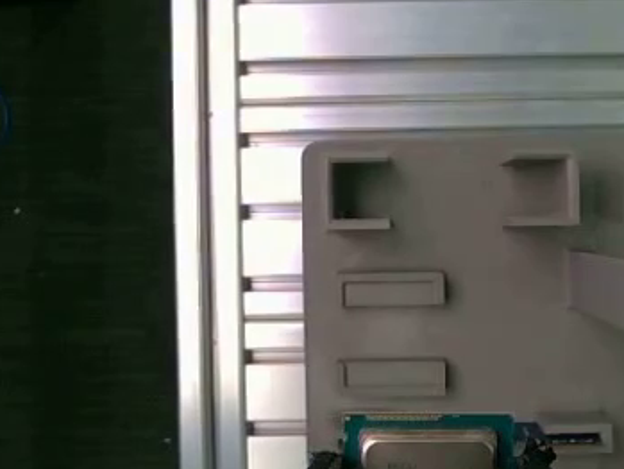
nearer to lens (point <18, 178> / point <430, 391>): Point <430, 391>
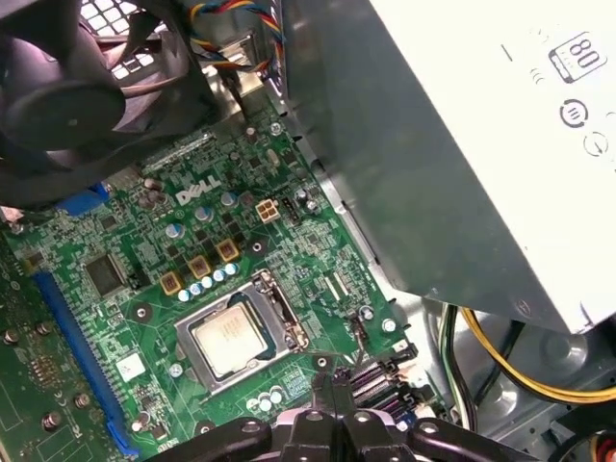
nearer to lens (point <177, 121> / point <484, 429>): Point <177, 121>
